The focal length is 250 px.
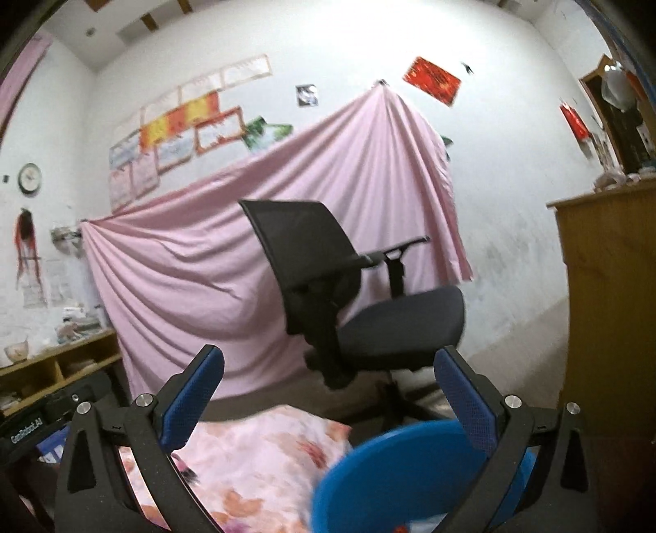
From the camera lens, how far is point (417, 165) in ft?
3.35

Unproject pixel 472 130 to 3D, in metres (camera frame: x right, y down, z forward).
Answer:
(0.858, -0.833, 1.107)

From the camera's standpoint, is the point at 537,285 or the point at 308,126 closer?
the point at 308,126

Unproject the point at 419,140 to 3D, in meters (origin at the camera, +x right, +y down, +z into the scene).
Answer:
(0.432, -0.608, 0.977)

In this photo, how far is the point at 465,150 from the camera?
3.638 feet

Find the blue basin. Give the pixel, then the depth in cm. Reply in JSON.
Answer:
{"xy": [394, 472], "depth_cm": 28.4}

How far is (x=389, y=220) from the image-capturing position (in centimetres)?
107.9

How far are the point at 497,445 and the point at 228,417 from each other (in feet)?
4.55

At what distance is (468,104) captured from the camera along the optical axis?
110.1 cm

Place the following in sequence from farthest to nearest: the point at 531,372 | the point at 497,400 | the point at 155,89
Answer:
the point at 155,89 > the point at 531,372 > the point at 497,400

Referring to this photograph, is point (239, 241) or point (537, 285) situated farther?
point (537, 285)

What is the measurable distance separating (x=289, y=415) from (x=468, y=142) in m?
1.49

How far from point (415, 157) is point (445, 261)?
489 mm

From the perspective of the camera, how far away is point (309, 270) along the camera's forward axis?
0.74 m

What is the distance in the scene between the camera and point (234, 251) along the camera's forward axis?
103.6 cm

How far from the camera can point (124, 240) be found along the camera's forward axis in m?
1.00

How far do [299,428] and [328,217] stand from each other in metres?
0.83

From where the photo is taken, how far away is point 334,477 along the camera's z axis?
251 millimetres
